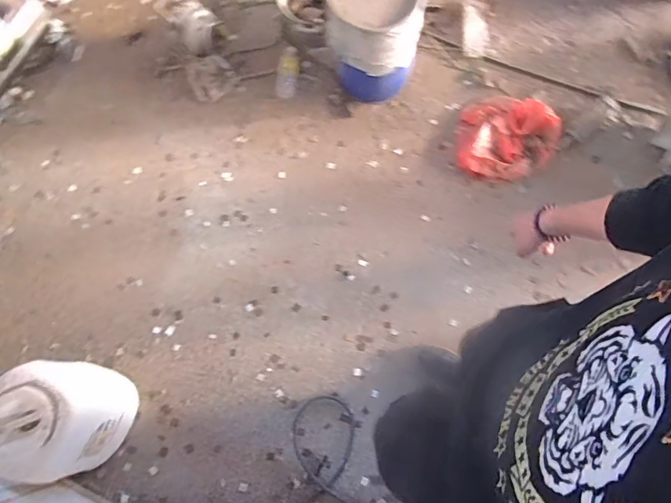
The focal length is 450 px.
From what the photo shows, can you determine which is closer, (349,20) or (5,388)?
(5,388)

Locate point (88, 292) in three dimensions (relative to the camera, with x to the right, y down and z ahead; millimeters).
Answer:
(-857, 144, 1627)

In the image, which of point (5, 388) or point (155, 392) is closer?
point (5, 388)

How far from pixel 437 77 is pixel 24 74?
158.2cm

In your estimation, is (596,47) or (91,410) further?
(596,47)

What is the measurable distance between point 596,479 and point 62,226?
184.7cm

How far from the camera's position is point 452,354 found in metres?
1.428

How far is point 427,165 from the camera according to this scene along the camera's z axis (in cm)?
167.0

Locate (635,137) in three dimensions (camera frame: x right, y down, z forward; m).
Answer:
(1.156, -0.440, 1.631)

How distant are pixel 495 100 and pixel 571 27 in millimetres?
501

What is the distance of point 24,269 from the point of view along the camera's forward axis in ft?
5.461

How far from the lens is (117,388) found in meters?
1.443

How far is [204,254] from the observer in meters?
1.630

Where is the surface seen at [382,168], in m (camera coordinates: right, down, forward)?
(0.183, -0.317, 1.680)

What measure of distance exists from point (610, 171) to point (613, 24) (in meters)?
0.730

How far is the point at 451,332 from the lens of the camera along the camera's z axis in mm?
1466

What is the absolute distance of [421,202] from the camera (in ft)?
5.401

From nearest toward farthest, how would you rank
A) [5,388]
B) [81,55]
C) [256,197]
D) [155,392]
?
[5,388] → [155,392] → [256,197] → [81,55]

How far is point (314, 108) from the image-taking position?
175.7 cm

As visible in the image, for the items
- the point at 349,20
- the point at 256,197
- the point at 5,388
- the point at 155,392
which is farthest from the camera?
the point at 256,197

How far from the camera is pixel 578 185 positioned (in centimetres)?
158.2

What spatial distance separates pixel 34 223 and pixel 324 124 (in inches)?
44.00

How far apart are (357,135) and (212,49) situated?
66.4cm
